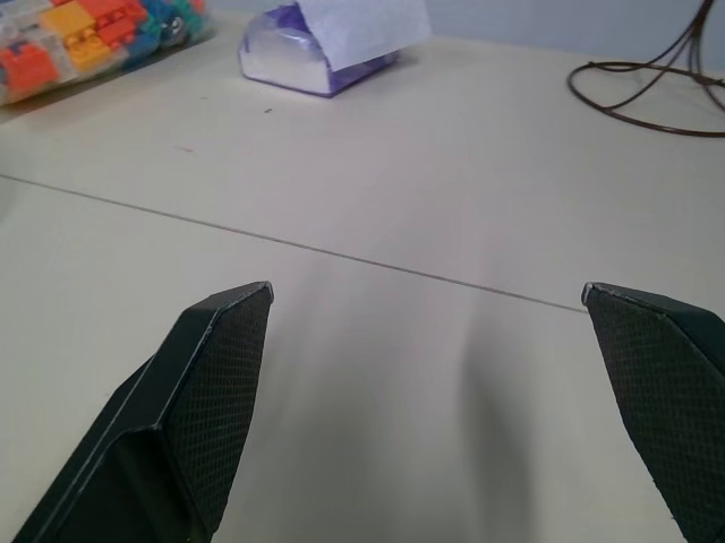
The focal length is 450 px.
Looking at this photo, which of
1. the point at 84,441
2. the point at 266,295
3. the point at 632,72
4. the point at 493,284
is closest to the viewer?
the point at 84,441

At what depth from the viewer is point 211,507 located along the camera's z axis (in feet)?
0.22

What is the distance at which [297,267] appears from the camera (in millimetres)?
208

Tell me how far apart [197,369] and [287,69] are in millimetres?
349

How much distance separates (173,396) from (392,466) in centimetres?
9.5

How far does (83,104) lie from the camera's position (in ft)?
1.10

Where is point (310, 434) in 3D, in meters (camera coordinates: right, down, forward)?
(-0.014, 0.052, 0.140)

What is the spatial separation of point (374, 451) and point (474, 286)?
0.10 meters

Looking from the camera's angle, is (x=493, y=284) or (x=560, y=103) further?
(x=560, y=103)

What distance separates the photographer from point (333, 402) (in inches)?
5.96

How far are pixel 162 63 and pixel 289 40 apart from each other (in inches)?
5.51

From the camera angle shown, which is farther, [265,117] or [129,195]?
[265,117]

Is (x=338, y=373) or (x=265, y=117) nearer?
(x=338, y=373)

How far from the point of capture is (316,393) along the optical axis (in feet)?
0.50

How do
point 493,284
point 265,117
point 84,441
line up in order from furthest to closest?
point 265,117 > point 493,284 > point 84,441

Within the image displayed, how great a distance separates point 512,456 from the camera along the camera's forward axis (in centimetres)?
14.2

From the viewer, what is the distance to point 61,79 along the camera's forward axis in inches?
13.99

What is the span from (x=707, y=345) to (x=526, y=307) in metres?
0.13

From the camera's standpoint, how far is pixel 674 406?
0.234ft

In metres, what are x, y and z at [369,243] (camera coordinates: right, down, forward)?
(0.007, -0.014, 0.225)

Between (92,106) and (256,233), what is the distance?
214 mm

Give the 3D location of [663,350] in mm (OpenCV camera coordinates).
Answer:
(51, 13, 74)

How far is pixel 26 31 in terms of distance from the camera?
32.9 centimetres
